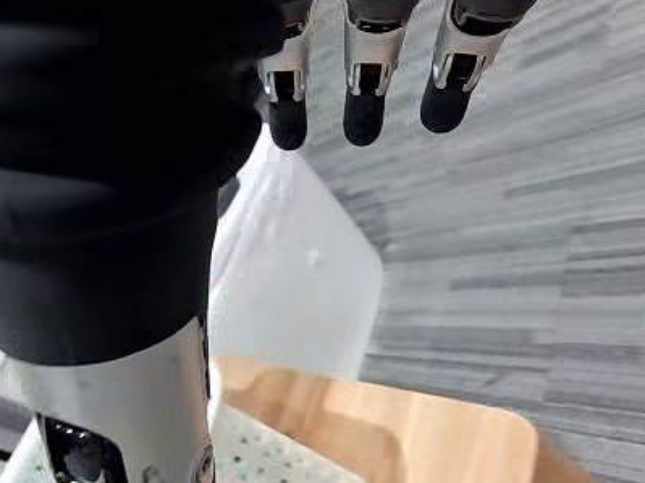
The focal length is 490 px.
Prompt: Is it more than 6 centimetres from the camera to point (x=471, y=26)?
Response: Yes

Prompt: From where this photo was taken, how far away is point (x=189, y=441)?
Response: 8.0 centimetres

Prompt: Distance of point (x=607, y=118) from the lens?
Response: 94.0 centimetres

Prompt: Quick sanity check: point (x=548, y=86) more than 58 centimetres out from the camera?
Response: Yes

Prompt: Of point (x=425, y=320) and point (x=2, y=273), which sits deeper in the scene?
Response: Point (x=425, y=320)

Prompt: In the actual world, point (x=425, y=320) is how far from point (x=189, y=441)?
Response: 90.6 centimetres

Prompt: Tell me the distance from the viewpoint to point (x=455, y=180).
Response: 113.7 centimetres

